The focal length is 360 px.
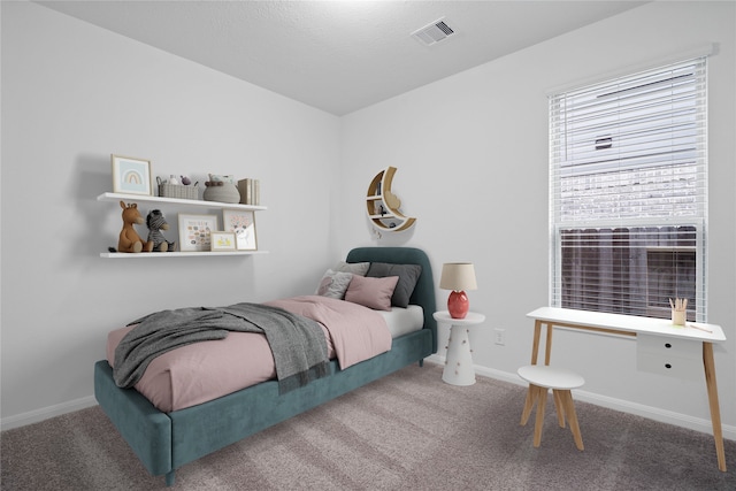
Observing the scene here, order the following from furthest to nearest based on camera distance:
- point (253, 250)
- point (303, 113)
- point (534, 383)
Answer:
point (303, 113) → point (253, 250) → point (534, 383)

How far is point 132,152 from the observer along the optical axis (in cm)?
284

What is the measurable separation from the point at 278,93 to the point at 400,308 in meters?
2.56

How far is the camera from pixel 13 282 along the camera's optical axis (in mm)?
2342

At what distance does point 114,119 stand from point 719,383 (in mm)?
4435

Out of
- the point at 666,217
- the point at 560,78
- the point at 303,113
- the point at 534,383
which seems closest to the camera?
the point at 534,383

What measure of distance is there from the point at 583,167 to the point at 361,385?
234 centimetres

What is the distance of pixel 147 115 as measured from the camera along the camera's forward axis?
9.58 ft

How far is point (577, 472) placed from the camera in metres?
1.83

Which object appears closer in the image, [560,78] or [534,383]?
[534,383]

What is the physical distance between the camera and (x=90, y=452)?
202 centimetres

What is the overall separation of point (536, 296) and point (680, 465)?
1.28 metres

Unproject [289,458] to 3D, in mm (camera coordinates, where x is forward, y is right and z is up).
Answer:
(1966, -426, -1150)

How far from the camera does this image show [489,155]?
316 cm

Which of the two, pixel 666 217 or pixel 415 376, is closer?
pixel 666 217

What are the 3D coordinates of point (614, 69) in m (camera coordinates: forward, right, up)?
(2.52, 1.71, 1.22)

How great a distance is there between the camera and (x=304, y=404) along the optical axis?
2.26 m

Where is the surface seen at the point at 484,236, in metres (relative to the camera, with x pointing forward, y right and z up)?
(3.19, 1.03, 0.08)

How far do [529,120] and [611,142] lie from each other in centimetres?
61

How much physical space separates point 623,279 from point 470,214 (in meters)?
1.25

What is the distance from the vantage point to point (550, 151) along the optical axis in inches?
112

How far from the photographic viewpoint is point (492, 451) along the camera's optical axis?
2014 millimetres

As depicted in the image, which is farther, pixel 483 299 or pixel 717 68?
pixel 483 299
